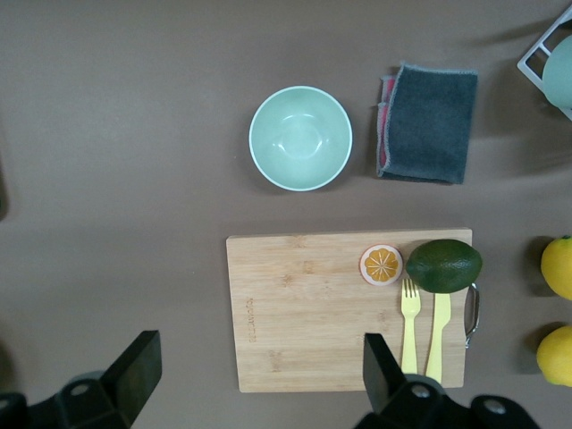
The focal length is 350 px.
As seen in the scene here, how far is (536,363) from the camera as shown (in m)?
0.499

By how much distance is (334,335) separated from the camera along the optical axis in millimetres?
490

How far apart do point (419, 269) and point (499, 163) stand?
0.589ft

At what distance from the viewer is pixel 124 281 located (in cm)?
50.0

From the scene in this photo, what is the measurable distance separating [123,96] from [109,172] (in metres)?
0.105

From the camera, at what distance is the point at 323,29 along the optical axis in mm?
427

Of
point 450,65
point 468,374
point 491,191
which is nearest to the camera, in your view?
point 450,65

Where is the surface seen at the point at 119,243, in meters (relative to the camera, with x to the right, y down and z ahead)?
(-0.240, 0.039, 0.489)

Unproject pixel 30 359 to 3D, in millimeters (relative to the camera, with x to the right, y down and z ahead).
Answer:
(-398, 223, 530)

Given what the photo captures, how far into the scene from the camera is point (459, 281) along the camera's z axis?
0.406m

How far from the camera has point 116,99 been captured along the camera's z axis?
0.452 m

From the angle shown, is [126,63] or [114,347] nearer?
[126,63]

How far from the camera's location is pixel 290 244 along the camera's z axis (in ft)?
1.532

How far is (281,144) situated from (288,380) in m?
0.339

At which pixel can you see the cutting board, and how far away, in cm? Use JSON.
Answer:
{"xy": [304, 305], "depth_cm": 48.2}

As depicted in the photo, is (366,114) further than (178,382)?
No

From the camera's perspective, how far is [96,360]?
1.728 ft

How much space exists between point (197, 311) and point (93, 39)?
0.390 m
